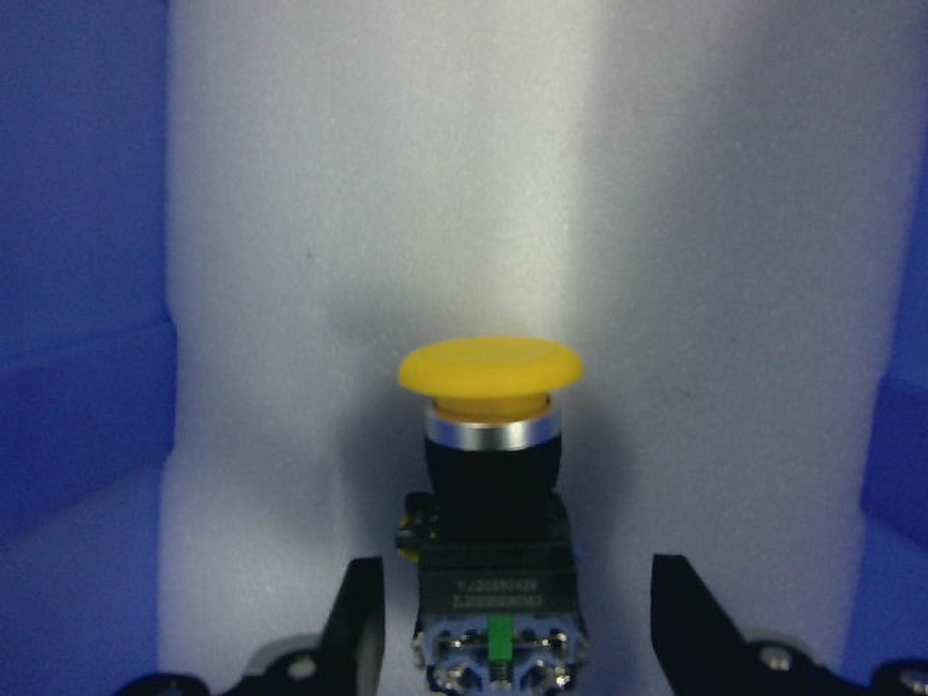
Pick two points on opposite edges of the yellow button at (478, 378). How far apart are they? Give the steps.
Physical size ≈ 4.1 cm
Endpoints: (399, 378), (579, 378)
Apparent size = 579 - 399 = 180 px
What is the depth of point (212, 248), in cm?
16.2
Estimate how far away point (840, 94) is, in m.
0.154
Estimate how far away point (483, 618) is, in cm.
13.8
